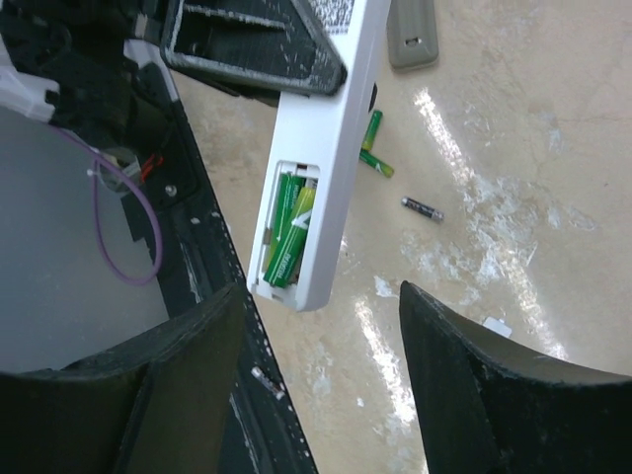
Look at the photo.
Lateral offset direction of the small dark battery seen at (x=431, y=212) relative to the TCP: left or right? right
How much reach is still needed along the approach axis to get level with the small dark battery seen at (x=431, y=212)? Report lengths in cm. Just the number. 18.3
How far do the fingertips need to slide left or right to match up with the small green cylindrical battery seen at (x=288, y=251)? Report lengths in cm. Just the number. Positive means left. +1.3
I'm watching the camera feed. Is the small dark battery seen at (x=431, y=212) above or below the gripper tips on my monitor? above
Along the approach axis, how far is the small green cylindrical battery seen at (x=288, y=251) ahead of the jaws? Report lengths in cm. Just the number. 1.8
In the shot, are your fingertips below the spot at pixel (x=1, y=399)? no
